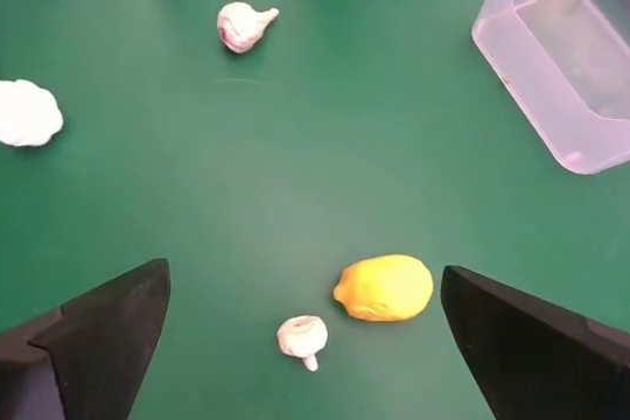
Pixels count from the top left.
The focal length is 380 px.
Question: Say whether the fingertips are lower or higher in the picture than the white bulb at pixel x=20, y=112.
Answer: In the picture, the fingertips appear lower than the white bulb at pixel x=20, y=112.

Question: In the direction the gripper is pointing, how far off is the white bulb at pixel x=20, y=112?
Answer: It's 227 mm.

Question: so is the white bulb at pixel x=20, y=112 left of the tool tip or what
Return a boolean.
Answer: true

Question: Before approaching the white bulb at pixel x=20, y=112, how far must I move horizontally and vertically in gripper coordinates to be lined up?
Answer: Shift 223 mm left and 24 mm up.

